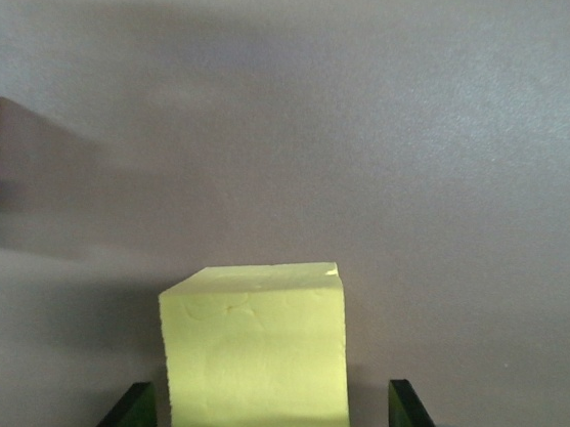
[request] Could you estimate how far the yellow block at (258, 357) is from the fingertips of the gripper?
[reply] About 4.5 cm
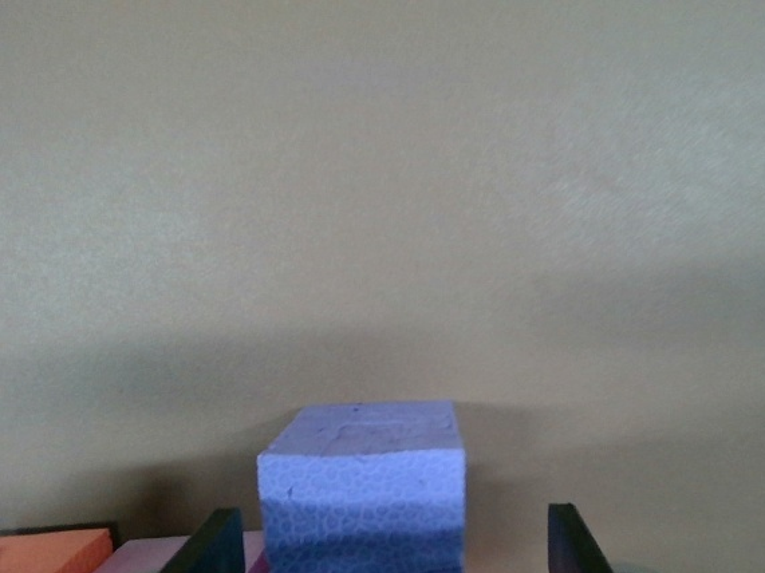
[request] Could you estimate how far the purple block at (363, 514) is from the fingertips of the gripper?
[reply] About 2.3 cm
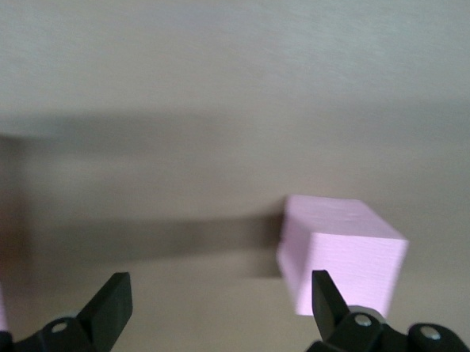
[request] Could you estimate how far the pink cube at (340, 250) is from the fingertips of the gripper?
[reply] About 7.2 cm
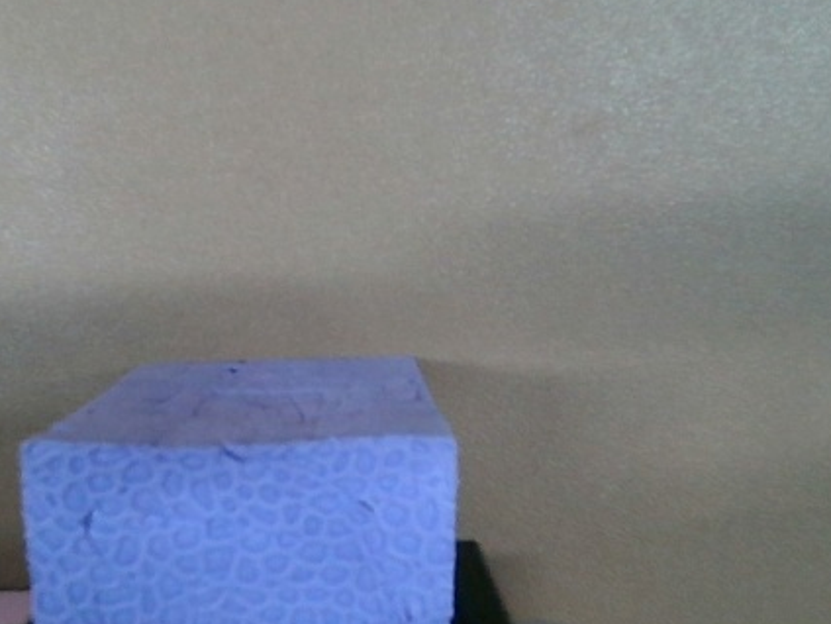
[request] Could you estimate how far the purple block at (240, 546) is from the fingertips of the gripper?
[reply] About 6.9 cm
